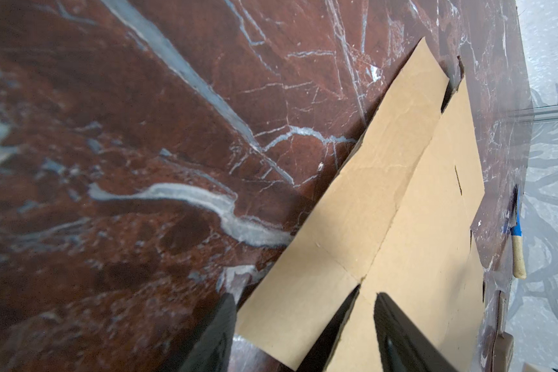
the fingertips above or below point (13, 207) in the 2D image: below
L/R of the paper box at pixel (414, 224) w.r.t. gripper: right
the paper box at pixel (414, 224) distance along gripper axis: 3 in
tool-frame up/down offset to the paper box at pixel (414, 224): down by 1 in
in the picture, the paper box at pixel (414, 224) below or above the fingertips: above
